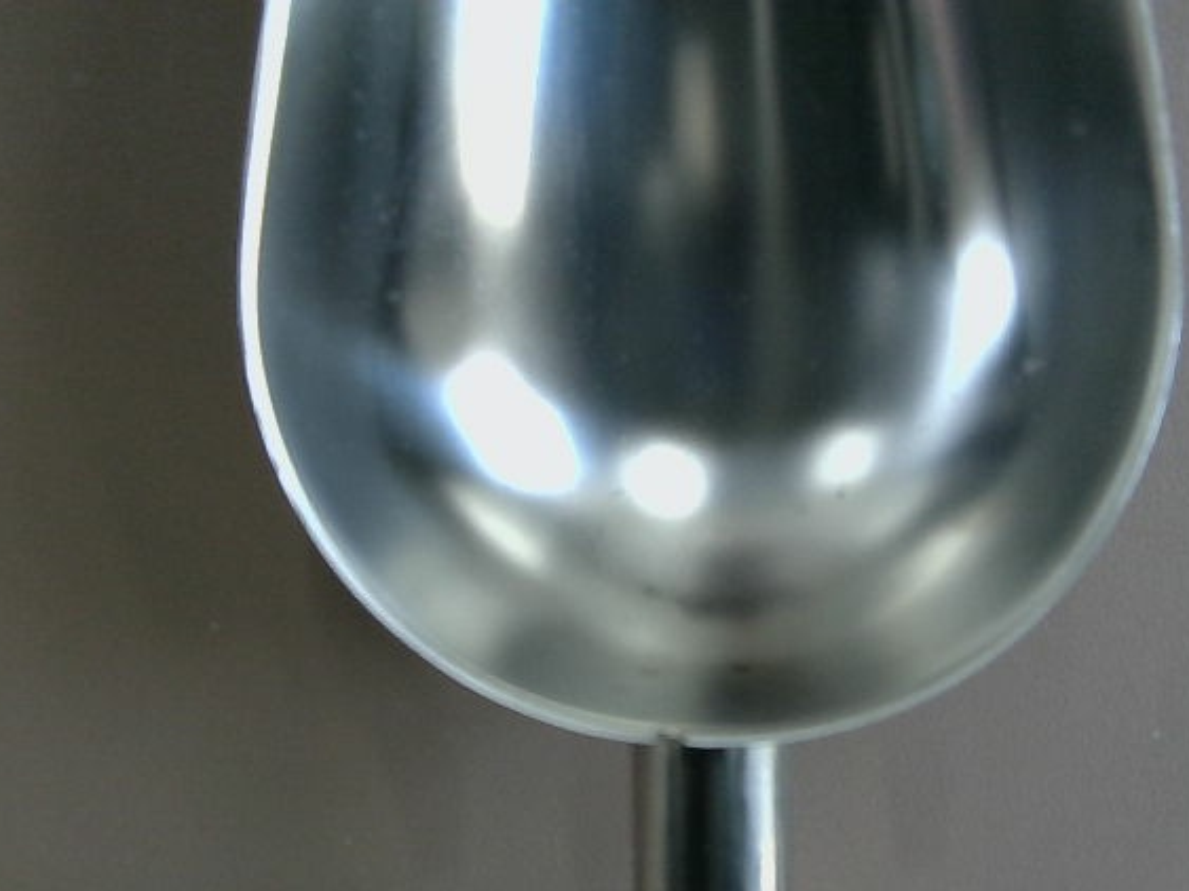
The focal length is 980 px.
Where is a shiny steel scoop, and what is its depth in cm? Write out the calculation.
Pixel: (710, 347)
Edge pixels: (250, 373), (1168, 373)
Size in pixels = 1168 - 250 = 918 px
Physical size: about 11.7 cm
Depth = focal length * physical size / size in pixels = 980 * 11.7 / 918 = 12.5 cm
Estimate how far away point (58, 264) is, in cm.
14.2
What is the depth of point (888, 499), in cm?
12.8
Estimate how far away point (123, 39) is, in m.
0.134
